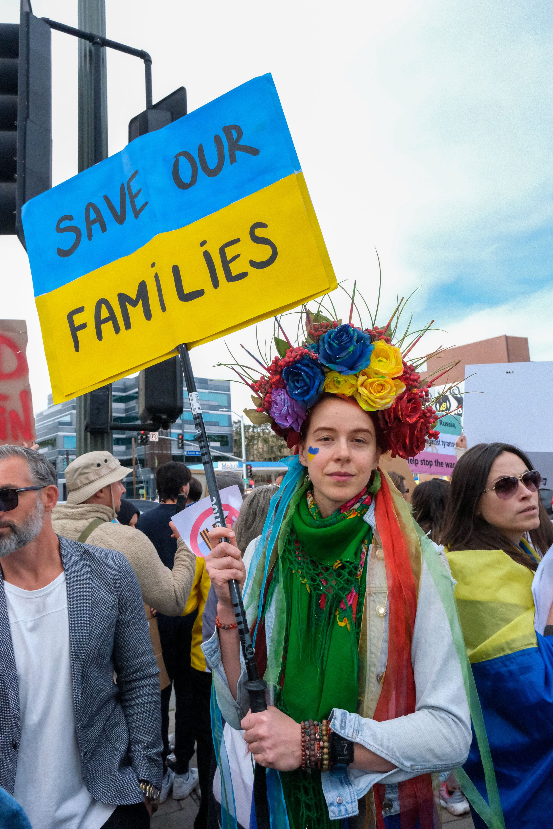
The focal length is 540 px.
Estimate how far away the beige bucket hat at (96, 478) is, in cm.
273.6
